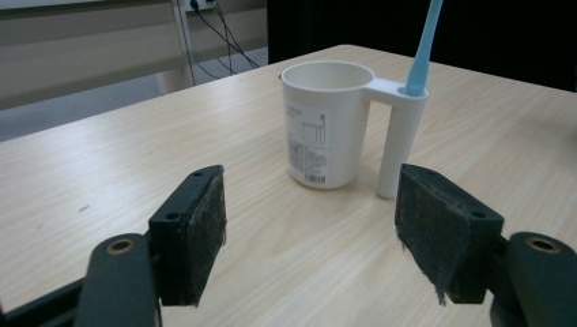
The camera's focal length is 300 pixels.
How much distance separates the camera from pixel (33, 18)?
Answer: About 46 inches.
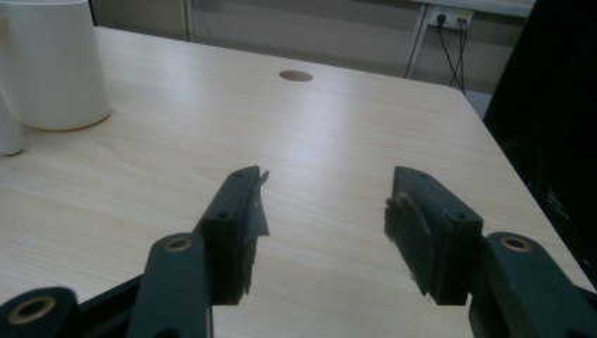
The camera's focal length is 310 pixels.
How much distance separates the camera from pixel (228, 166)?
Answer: About 10 inches.
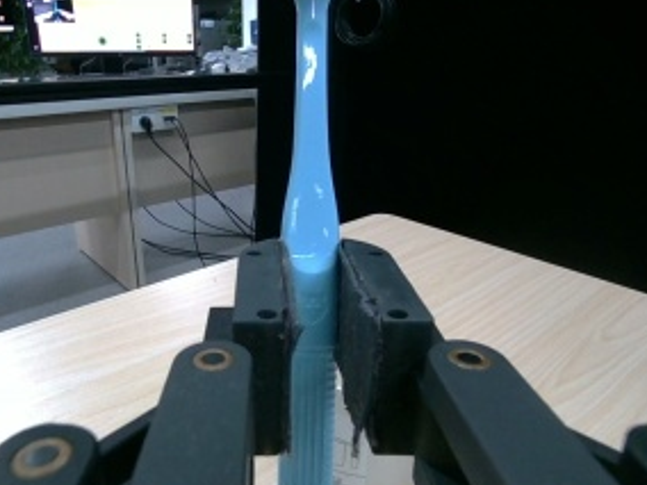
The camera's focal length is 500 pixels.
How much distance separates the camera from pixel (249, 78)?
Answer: About 53 inches.
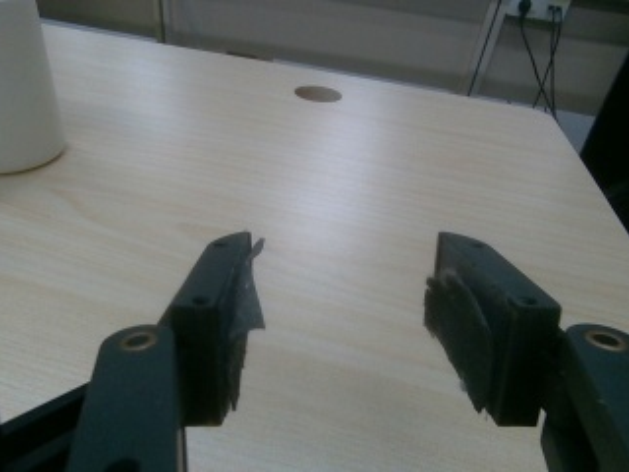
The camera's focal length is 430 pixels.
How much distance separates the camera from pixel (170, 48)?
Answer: About 21 inches.
